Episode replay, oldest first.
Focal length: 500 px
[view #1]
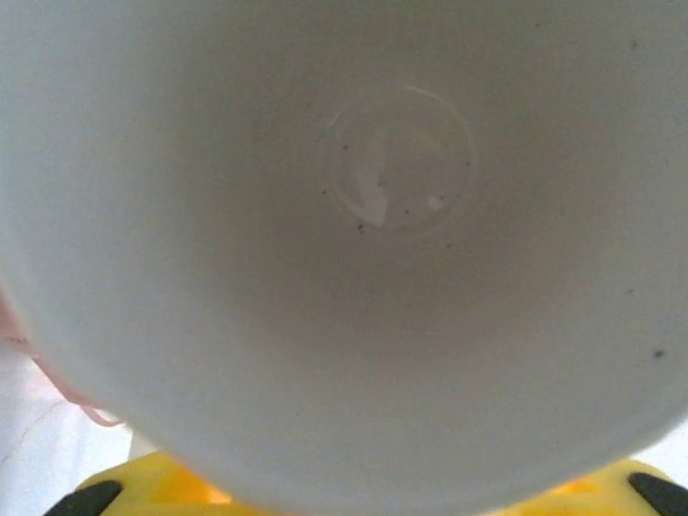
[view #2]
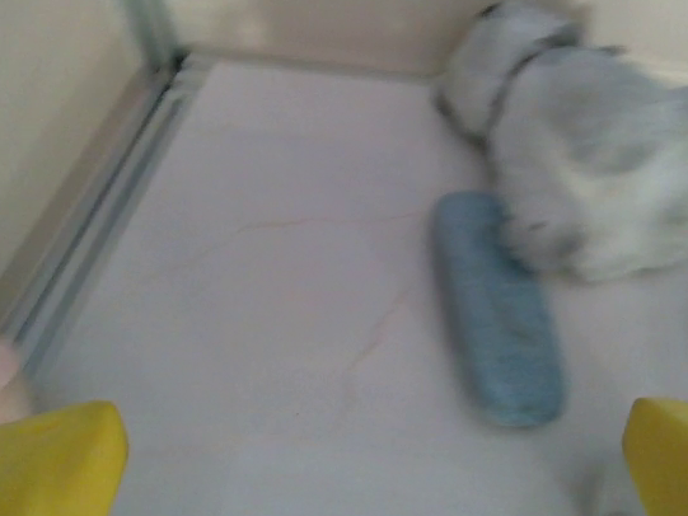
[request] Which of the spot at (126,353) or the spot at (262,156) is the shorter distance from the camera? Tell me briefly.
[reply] The spot at (126,353), by the look of it.
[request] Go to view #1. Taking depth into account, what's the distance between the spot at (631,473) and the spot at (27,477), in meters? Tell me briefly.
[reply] Roughly 0.538 meters in a straight line.
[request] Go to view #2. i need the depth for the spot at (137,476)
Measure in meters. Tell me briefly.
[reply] 0.277 meters from the camera.
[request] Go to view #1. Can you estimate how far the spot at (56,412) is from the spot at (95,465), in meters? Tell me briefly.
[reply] Close to 0.132 meters.
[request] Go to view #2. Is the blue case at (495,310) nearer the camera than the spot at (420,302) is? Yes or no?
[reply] Yes.
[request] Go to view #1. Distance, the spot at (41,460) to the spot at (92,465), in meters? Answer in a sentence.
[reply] I get 0.117 meters.
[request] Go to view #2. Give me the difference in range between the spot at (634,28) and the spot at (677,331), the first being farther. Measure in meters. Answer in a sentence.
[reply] The spot at (634,28) sits 0.093 meters further back.
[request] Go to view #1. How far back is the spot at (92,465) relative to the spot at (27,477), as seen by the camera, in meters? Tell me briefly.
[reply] 0.125 meters behind.
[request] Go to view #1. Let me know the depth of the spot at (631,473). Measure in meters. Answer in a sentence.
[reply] Its depth is about 0.064 meters.
